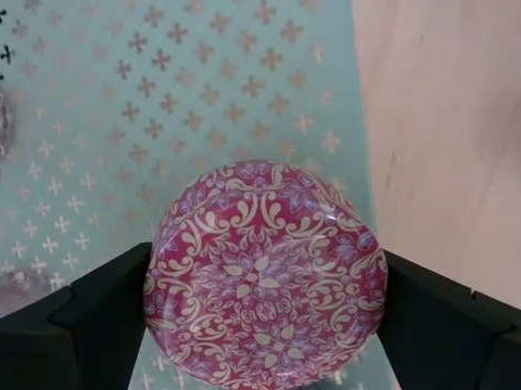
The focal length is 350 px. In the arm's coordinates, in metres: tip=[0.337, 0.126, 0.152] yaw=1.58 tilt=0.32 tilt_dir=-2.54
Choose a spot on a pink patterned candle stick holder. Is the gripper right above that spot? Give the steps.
Pink patterned candle stick holder: pixel (266, 270)
Where the gripper would land: (257, 259)
Offset right in the picture ≈ 0.005 m
Offset up in the picture ≈ 0.004 m
Picture right, in the arm's axes = (cos(yaw), sin(yaw)) = (cos(1.58), sin(1.58)) = (-0.009, 1.000)
Picture up, in the arm's axes = (-sin(yaw), cos(yaw)) = (-1.000, -0.009)
Move = offset right × picture right + offset up × picture up = 0.005 × (-0.009, 1.000) + 0.004 × (-1.000, -0.009) = (-0.004, 0.005) m
New position = tip + move = (0.337, 0.126) + (-0.004, 0.005) = (0.333, 0.131) m
Distance to move = √((-0.004)² + 0.005²) = 0.006 m
Lined up (within 0.02 m)? 0.006 < 0.02, so yes
